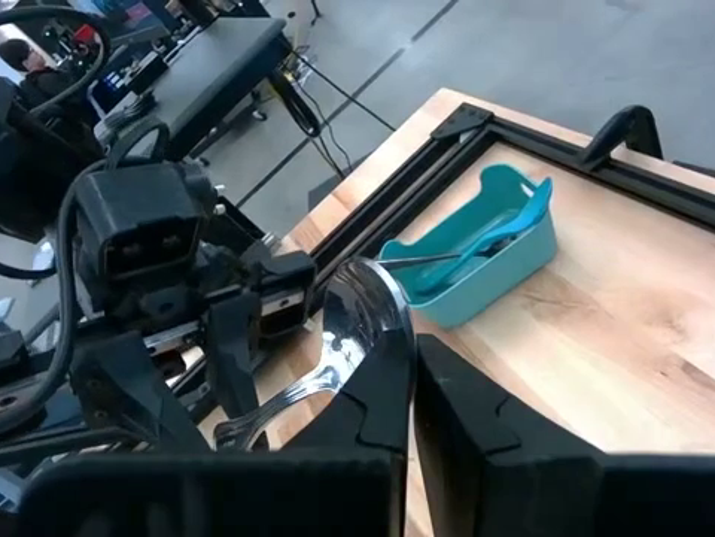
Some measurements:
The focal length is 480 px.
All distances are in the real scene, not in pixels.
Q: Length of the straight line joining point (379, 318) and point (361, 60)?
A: 335 centimetres.
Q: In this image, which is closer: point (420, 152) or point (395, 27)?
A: Point (420, 152).
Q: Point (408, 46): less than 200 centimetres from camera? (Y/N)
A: N.
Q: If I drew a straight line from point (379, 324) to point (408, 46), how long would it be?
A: 309 centimetres.
